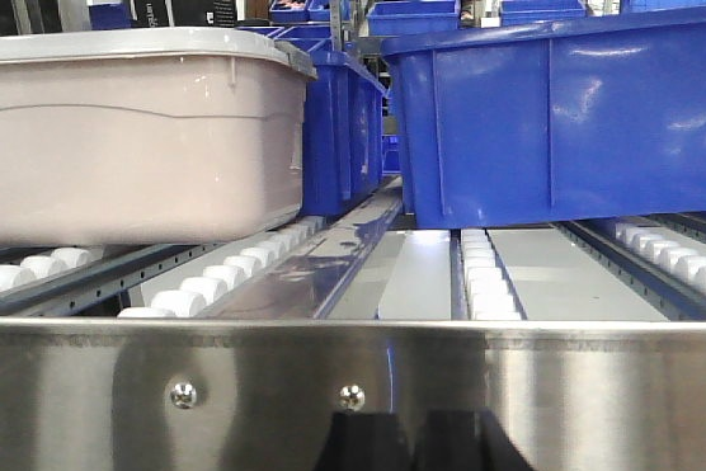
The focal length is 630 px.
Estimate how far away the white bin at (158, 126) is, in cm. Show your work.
Physical size ≈ 14.9 cm
Edges: (158, 28), (158, 241)
Apparent size = 241 − 28 = 213 px
Distance from the camera = focal length × physical size ÷ apparent size = 630 × 14.9 ÷ 213 = 44.1 cm
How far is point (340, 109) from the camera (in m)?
0.66
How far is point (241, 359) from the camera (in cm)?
20.8
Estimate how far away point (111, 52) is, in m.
0.41
